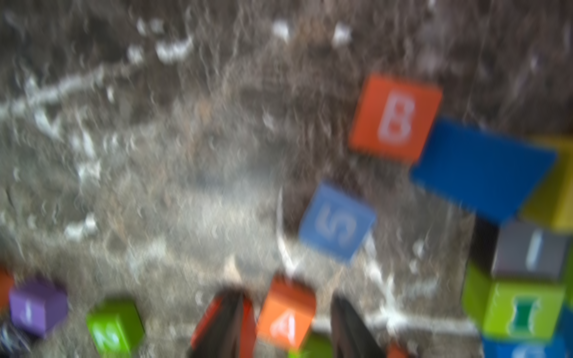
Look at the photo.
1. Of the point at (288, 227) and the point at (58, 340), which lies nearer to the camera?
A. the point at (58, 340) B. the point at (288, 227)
B.
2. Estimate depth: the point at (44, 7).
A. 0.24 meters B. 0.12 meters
B.
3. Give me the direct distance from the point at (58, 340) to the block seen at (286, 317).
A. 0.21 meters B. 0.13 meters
A.
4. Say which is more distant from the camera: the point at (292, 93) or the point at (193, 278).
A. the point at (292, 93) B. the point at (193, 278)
B.
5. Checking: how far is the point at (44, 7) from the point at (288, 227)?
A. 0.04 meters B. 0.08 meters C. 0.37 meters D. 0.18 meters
D.
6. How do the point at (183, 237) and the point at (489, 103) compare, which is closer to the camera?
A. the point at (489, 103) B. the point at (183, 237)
A.
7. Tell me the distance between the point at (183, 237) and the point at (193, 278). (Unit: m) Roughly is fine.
0.03 meters.
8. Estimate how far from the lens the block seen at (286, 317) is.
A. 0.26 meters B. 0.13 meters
B.
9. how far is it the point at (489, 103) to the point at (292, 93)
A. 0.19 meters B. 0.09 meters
B.
